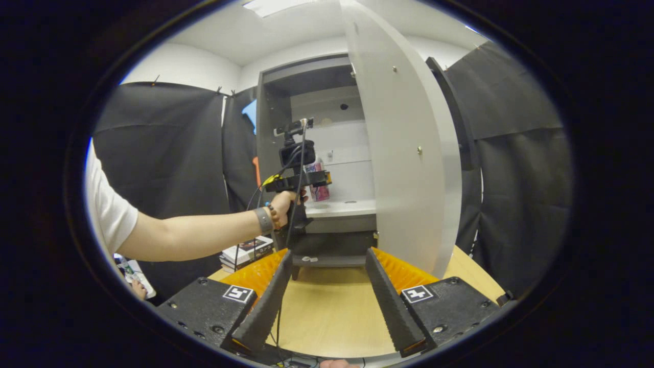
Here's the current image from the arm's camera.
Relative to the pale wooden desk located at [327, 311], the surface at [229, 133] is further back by 69.9 cm.
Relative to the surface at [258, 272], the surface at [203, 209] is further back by 76.5 cm.
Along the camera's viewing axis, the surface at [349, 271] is 59.2 cm out.
